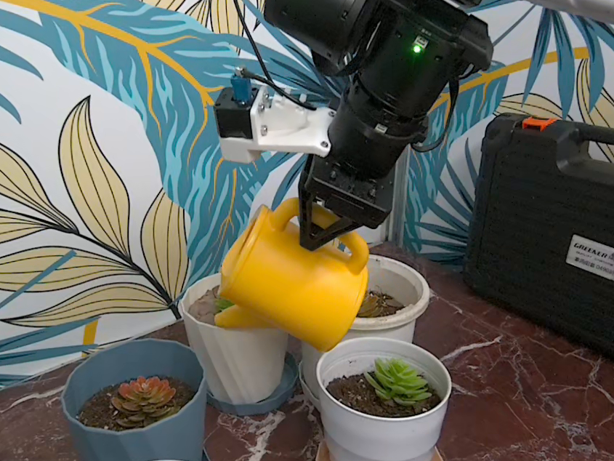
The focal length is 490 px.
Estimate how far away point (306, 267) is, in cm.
44.5
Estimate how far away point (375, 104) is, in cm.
33.0
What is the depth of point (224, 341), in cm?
56.1
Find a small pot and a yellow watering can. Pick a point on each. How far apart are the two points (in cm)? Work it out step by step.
Small pot: at (380, 449), depth ≈ 44.3 cm
Yellow watering can: at (293, 288), depth ≈ 44.4 cm
Offset across the image ≈ 15.7 cm
Depth offset = 44.4 − 44.3 = 0.1 cm
Distance = √(offset across the image² + depth offset²) = √(15.7² + 0.1²) = 15.7 cm
